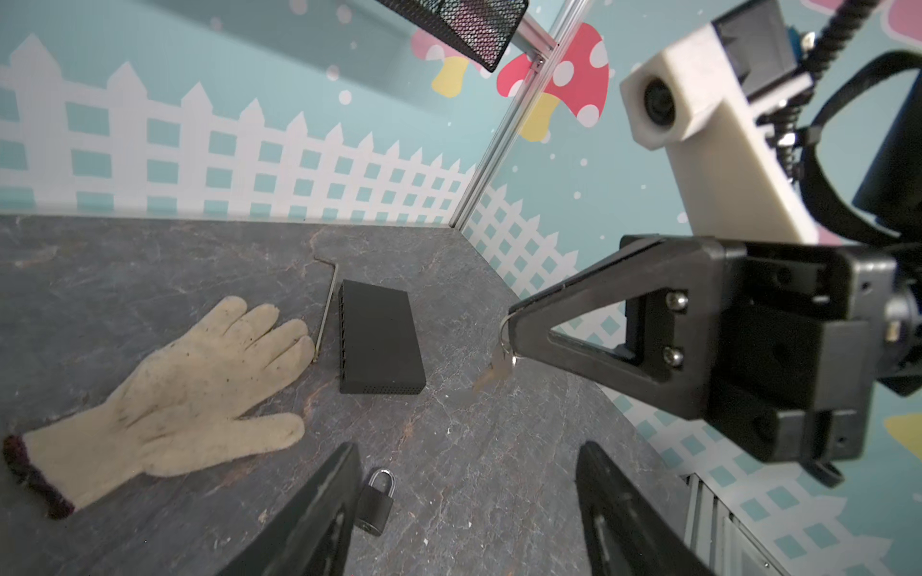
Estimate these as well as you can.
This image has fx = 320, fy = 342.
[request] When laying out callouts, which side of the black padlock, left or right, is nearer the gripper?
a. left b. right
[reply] b
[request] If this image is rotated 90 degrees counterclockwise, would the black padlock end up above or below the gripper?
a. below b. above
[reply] a
